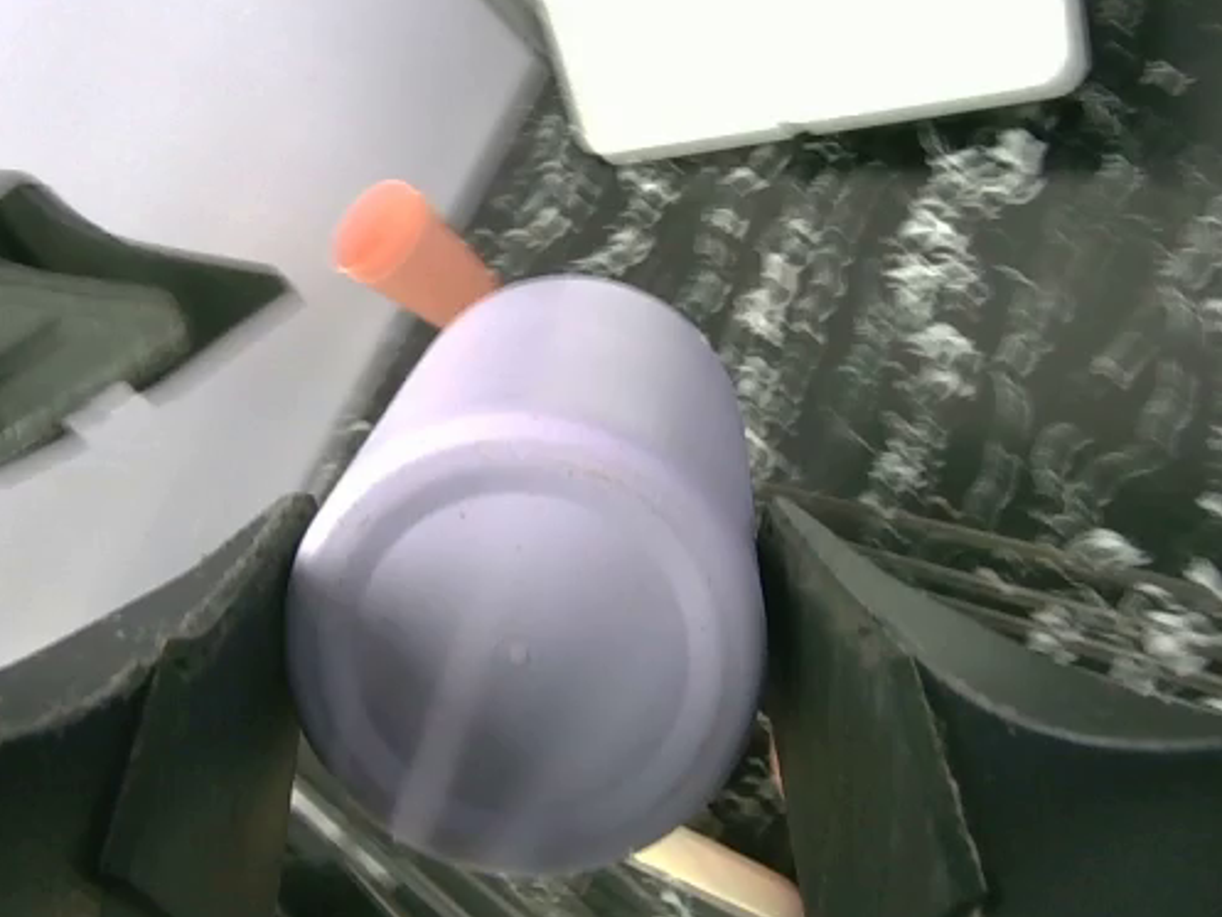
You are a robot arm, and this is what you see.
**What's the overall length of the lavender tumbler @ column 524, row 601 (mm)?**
89 mm.

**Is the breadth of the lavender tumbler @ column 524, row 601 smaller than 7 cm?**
Yes.

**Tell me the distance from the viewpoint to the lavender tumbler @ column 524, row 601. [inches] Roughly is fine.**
4 in.

